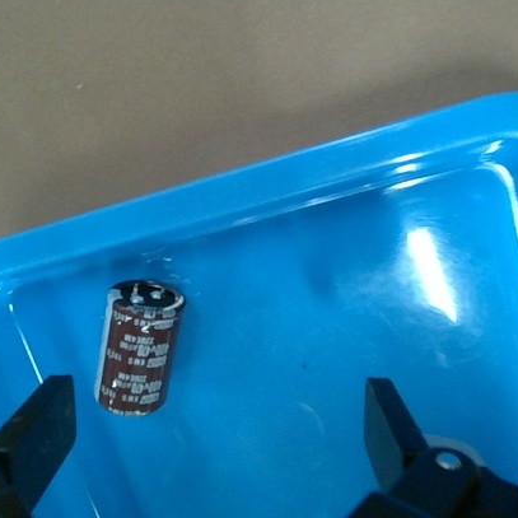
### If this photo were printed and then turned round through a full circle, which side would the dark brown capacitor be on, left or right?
left

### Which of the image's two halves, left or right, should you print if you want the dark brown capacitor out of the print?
right

